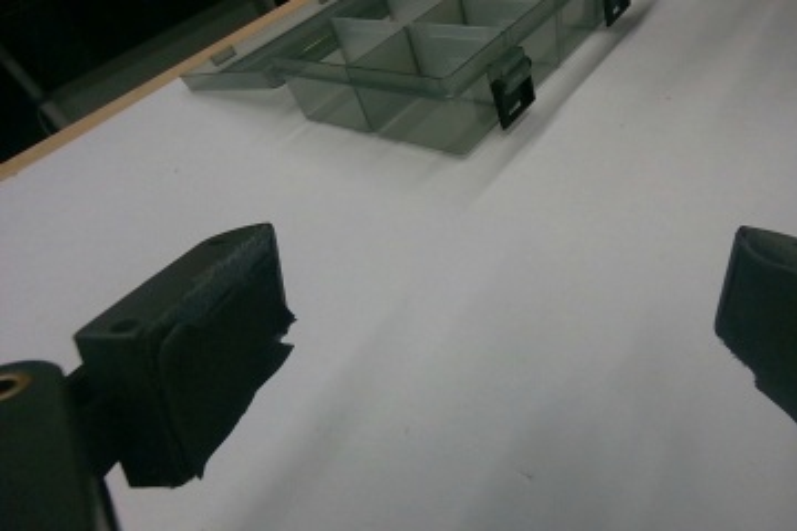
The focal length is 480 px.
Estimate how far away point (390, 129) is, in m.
0.252
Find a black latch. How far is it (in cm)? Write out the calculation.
Location: (510, 71)
Endpoints: (505, 51), (518, 114)
Size in the image = √((518 − 505)² + (114 − 51)²) = 64 px
Physical size ≈ 3.1 cm
Distance from the camera = focal length × physical size ÷ size in the image = 480 × 3.1 ÷ 64 = 23.2 cm
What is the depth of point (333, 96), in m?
0.262
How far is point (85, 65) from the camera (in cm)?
144.7
